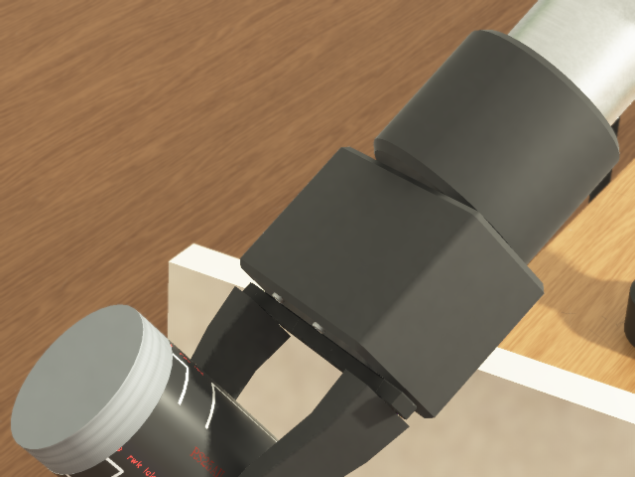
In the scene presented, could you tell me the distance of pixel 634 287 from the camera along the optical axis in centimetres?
111.8

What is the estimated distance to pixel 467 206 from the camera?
609 millimetres

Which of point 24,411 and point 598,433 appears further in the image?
point 598,433

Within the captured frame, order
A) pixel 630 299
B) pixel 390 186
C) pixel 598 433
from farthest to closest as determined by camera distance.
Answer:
pixel 630 299, pixel 598 433, pixel 390 186

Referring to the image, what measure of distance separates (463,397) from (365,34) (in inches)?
106.84

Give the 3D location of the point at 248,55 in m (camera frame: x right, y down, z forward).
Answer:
(-0.128, -0.339, 3.293)

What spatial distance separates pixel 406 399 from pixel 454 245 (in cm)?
5.3

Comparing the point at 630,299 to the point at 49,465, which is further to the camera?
the point at 630,299

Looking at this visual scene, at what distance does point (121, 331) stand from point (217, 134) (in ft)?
7.888

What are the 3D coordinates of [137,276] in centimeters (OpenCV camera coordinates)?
(-25.9, 5.5, 256.4)

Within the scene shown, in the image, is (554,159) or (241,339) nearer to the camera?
(554,159)

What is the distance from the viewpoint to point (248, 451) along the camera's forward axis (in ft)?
1.996

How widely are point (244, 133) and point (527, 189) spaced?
239.9cm

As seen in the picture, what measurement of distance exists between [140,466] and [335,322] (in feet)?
0.265

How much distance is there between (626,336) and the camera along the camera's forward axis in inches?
44.13

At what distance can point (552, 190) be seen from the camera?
0.618m

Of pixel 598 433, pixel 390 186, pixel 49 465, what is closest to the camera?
pixel 49 465

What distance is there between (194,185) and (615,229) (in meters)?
1.620

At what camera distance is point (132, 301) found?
2503 millimetres

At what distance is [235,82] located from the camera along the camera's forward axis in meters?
3.180

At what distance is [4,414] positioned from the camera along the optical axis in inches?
88.38

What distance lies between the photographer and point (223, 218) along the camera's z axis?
8.967 feet

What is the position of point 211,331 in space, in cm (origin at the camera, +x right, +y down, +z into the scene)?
(-4.0, 3.5, 66.9)
